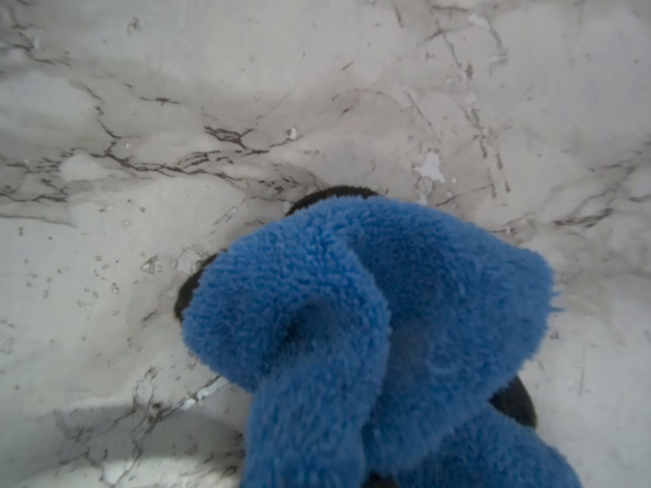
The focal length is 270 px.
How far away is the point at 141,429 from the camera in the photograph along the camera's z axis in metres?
0.093

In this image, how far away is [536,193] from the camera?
12.3 centimetres

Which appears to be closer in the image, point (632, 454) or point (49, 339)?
point (49, 339)

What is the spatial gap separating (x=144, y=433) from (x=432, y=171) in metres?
0.142

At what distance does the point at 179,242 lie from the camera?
0.098m

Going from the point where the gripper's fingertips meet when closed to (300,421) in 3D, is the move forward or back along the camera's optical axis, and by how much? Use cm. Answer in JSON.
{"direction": "back", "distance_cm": 4.4}

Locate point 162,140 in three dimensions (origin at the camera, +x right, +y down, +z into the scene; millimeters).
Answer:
(-61, -36, 99)

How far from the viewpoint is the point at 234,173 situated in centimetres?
10.3

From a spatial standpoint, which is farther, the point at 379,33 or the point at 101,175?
the point at 379,33

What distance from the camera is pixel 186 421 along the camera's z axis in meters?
0.095

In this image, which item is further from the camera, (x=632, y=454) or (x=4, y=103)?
(x=632, y=454)

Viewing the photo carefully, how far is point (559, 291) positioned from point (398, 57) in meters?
0.116

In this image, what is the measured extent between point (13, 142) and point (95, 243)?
0.044m

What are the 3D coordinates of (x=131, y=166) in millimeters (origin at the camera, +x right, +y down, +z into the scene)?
(-71, -26, 97)

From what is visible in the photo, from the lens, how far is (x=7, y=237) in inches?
3.51

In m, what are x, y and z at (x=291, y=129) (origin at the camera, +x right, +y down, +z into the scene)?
(-0.013, -0.042, 0.107)

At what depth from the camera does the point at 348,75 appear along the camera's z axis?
0.112 meters

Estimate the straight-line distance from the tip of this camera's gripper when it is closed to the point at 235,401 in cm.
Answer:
3.0

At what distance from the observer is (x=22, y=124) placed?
92 mm

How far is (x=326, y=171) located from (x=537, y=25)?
4.66 inches

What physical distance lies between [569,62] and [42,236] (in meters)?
0.227

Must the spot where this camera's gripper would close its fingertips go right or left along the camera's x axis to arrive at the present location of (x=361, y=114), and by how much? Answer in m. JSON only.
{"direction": "right", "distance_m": 0.018}

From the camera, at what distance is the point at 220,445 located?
0.317 ft

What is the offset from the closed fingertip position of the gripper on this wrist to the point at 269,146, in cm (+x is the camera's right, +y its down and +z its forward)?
(-1.8, -8.6, 1.0)

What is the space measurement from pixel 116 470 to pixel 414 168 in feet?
0.494
